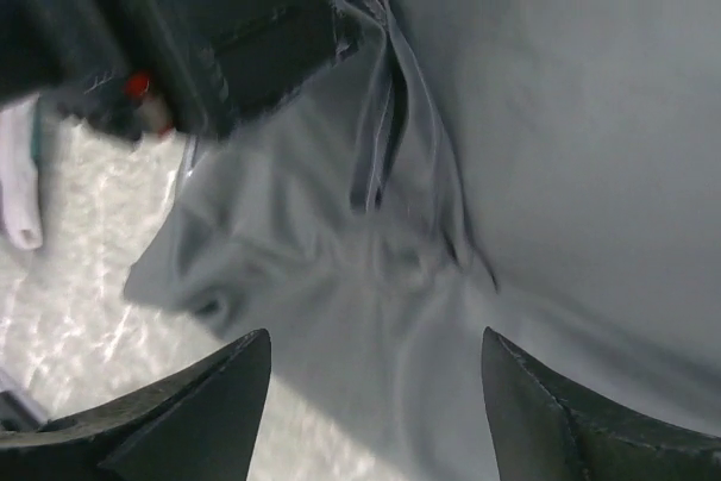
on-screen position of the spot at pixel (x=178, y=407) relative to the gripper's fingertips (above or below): Below.
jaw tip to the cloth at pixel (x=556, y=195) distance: 10.0 cm.
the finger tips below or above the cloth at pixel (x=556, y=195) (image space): Below.
